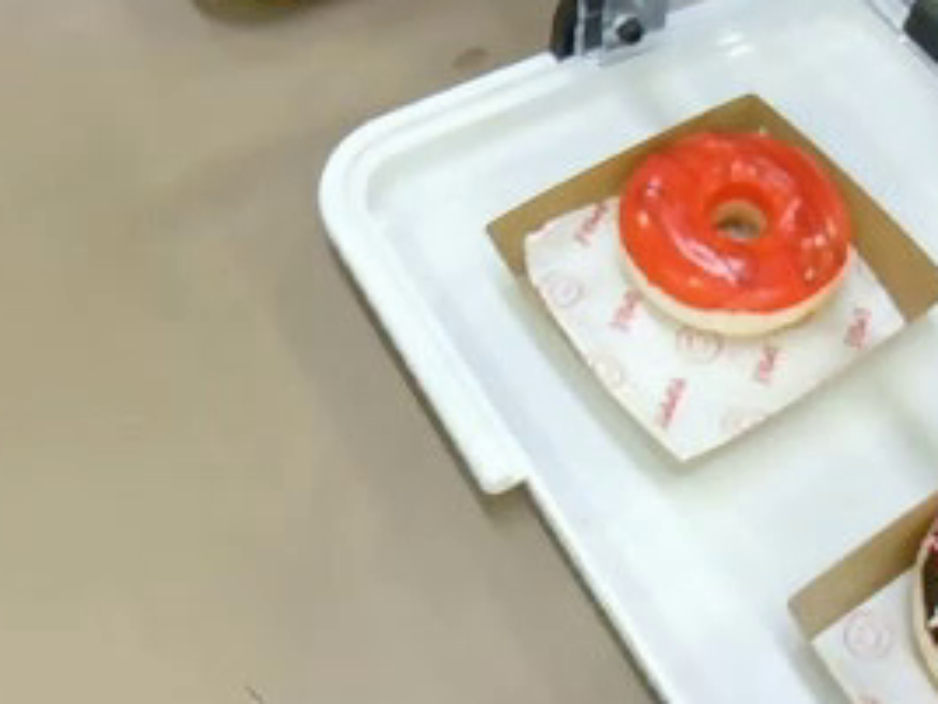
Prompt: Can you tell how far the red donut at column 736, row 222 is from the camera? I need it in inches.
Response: 19.7 inches.

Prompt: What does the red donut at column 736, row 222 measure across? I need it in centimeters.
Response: 9.1 centimeters.

